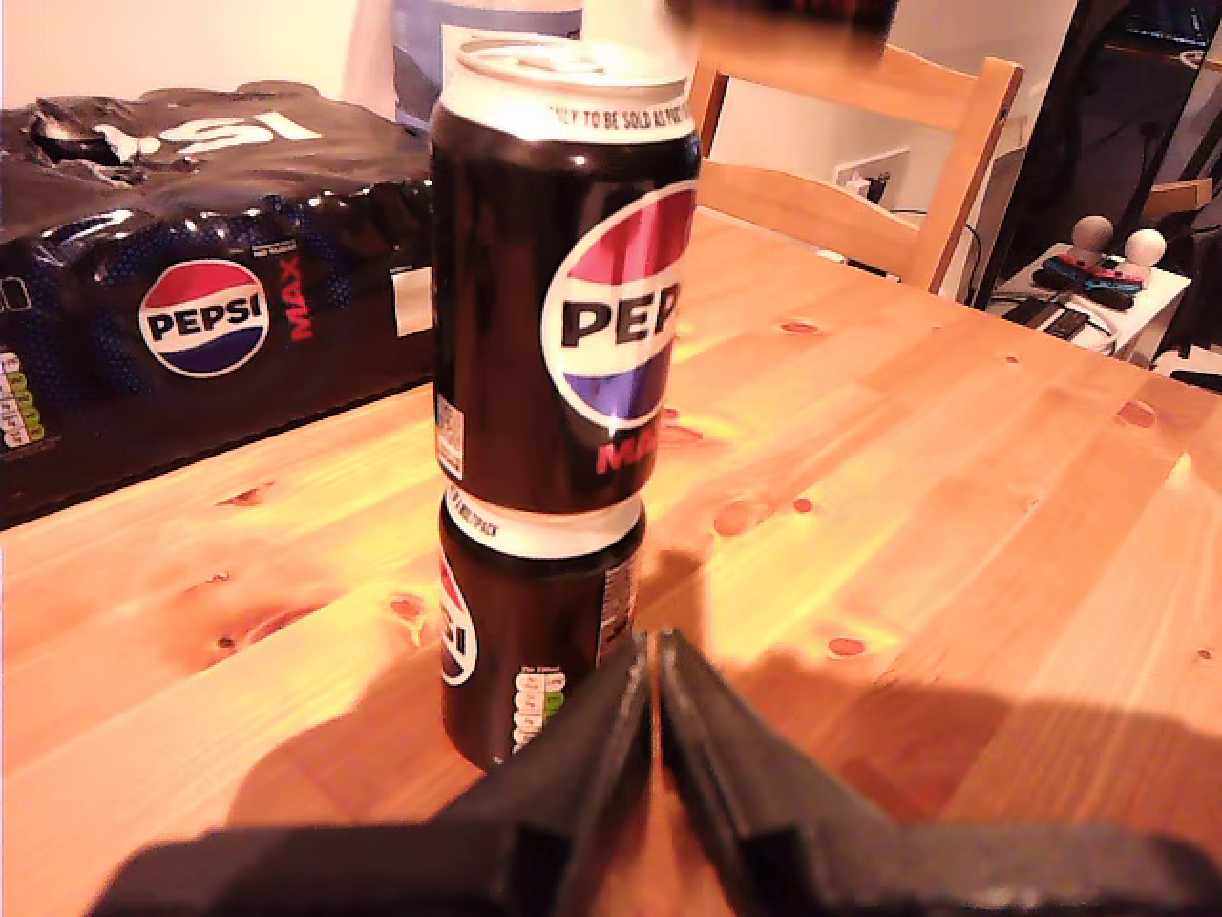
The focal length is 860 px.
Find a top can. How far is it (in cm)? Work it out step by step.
Pixel: (541, 86)
Edges: (448, 84), (684, 95)
Size in the image = sqrt((684 - 448)**2 + (95 - 84)**2) = 236 px
True size ~ 5.2 cm
Distance = focal length * true size / size in the image = 860 * 5.2 / 236 = 18.9 cm
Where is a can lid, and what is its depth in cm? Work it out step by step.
Pixel: (531, 535)
Edges: (454, 520), (629, 531)
Size in the image = sqrt((629 - 454)**2 + (531 - 520)**2) = 175 px
True size ~ 5.1 cm
Distance = focal length * true size / size in the image = 860 * 5.1 / 175 = 25.1 cm
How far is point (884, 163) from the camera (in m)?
1.55
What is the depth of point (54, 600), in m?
0.35
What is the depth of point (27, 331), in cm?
35.8
